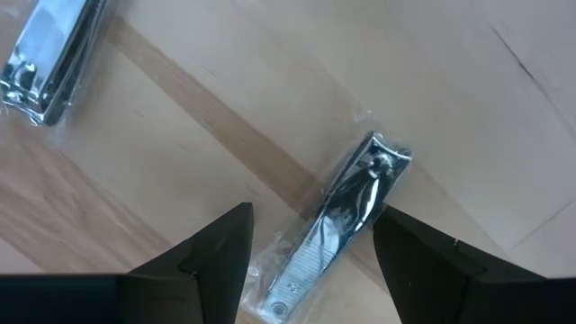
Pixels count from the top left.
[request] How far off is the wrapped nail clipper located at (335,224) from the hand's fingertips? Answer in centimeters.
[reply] 1.0 centimeters
